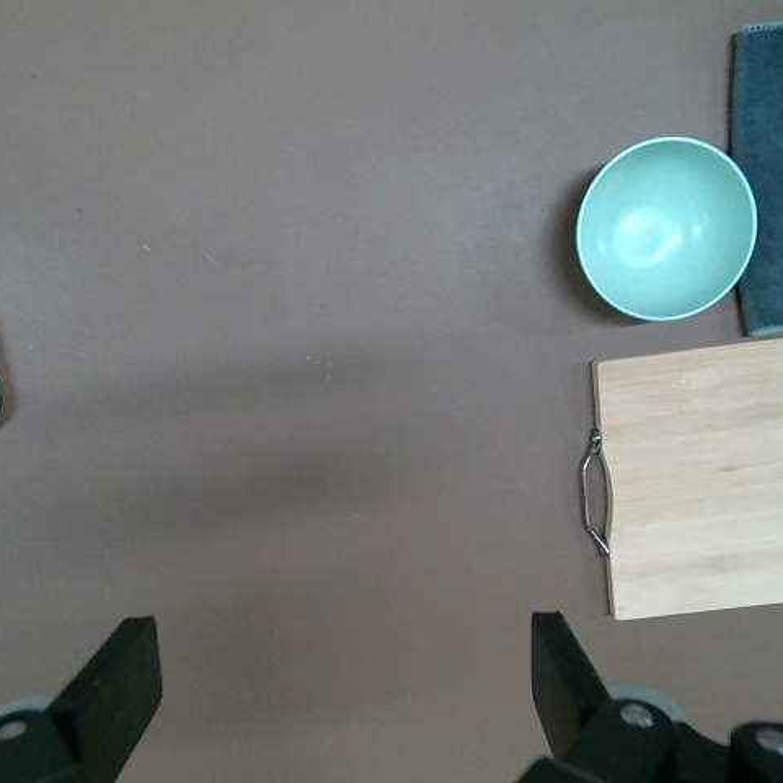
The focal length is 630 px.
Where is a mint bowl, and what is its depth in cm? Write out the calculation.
Pixel: (664, 227)
Edge pixels: (666, 137), (666, 320)
Apparent span = 320 - 137 = 183 px
Real span ≈ 13.5 cm
Depth = focal length · real span / apparent span = 630 · 13.5 / 183 = 46.5 cm
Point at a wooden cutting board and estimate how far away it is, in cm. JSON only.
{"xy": [744, 482], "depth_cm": 54.0}
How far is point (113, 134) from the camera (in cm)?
51.6
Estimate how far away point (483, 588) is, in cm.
57.3
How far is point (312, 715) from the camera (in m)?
0.600
